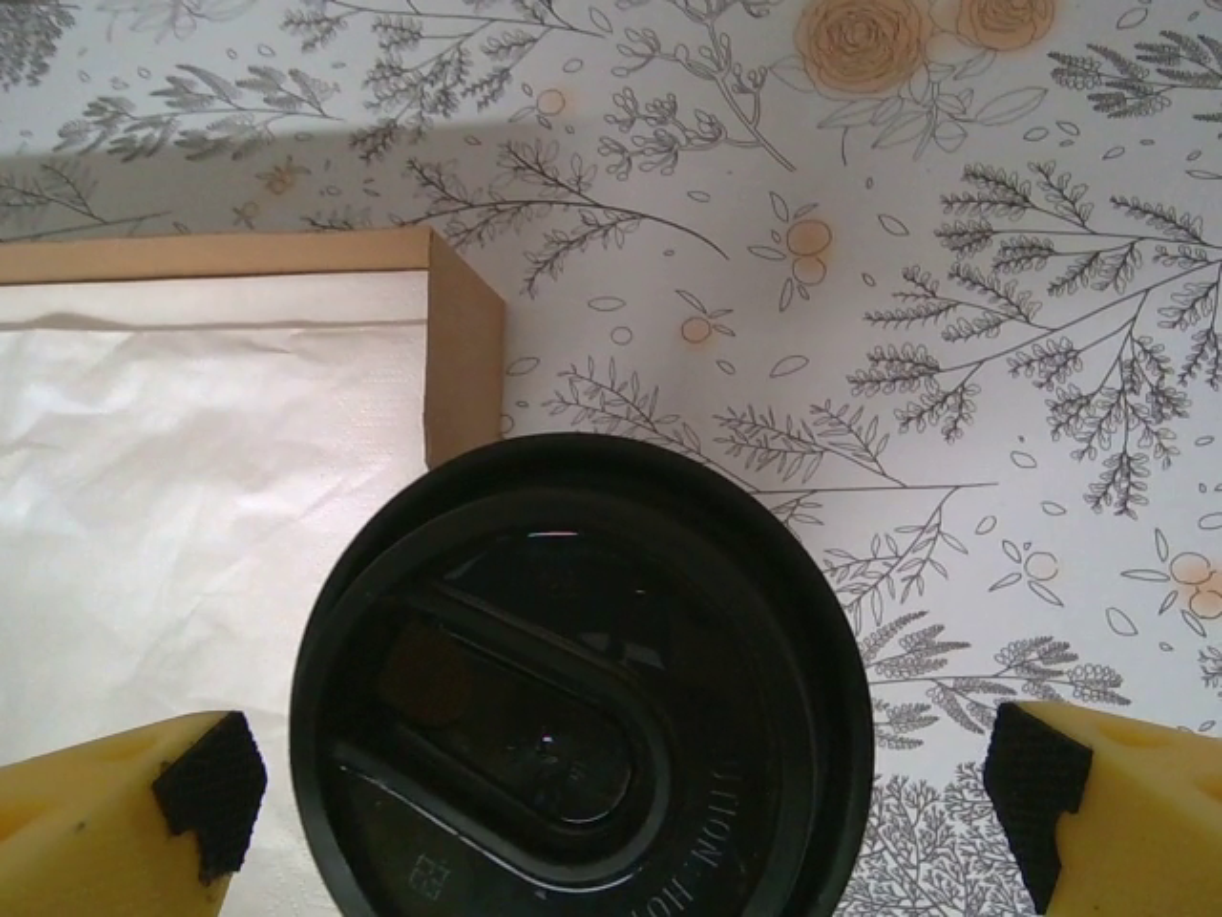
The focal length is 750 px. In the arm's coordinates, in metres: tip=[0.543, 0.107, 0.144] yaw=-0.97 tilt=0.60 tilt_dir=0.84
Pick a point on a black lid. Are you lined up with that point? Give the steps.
Black lid: pixel (583, 698)
Spot straight below the gripper: (629, 736)
Error right in the image ≈ -0.006 m
Error up in the image ≈ 0.004 m
Image right, in the arm's axes = (cos(yaw), sin(yaw)) = (cos(-0.97), sin(-0.97)) = (0.565, -0.825)
Image up, in the arm's axes = (-sin(yaw), cos(yaw)) = (0.825, 0.565)
Move = error right · image right + error up · image up = -0.006 · (0.565, -0.825) + 0.004 · (0.825, 0.565) = (0.000, 0.007) m
Target = tip + move = (0.543, 0.107) + (0.000, 0.007) = (0.543, 0.114) m
Length of the move = √(0.000² + 0.007²) = 0.007 m
Lined up (within 0.02 m)? 0.007 < 0.02, so yes
